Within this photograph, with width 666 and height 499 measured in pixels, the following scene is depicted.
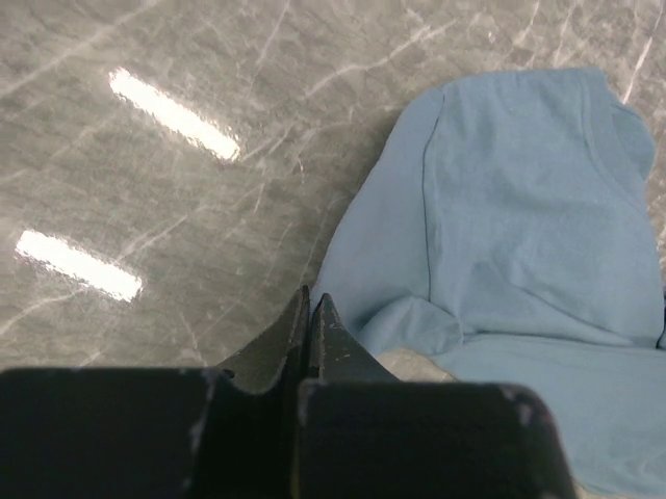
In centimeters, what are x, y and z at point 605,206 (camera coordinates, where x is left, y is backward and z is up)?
(-22.8, -33.6, 3.8)

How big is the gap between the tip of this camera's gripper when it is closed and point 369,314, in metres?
0.15

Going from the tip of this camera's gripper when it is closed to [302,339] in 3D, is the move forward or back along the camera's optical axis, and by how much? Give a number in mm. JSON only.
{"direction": "back", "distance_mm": 50}

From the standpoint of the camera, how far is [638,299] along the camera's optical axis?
0.36 metres

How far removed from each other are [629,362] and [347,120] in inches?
13.22

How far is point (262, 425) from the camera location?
0.05 meters

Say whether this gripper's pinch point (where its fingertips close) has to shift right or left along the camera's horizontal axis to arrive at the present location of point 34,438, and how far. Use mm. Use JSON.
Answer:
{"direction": "left", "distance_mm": 17}

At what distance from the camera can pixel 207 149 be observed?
9.88 inches

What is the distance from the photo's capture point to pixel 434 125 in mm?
287

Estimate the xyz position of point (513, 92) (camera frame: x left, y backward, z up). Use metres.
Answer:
(-0.137, -0.304, 0.121)

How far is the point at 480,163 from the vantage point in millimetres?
302

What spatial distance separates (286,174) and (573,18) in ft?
0.89

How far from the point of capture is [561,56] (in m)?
0.33

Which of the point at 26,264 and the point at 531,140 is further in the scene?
the point at 531,140

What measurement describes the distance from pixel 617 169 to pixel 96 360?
0.42 meters

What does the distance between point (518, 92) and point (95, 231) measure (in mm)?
308

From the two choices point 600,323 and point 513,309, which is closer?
point 513,309

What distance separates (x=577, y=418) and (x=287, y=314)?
1.222 ft

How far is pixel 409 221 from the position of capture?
0.29 m

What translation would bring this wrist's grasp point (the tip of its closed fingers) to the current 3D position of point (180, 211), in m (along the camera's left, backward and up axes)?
(0.087, -0.102, 0.043)

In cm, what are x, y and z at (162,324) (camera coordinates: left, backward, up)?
(10.7, -25.7, -4.6)

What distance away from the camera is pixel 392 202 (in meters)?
0.28

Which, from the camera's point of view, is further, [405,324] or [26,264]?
[405,324]

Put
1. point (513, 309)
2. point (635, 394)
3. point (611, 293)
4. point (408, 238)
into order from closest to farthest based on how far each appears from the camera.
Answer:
1. point (408, 238)
2. point (513, 309)
3. point (611, 293)
4. point (635, 394)

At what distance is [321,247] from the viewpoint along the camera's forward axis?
0.28 metres

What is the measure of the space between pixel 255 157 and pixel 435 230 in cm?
13.8

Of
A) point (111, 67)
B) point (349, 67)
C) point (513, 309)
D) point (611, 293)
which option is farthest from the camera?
point (611, 293)
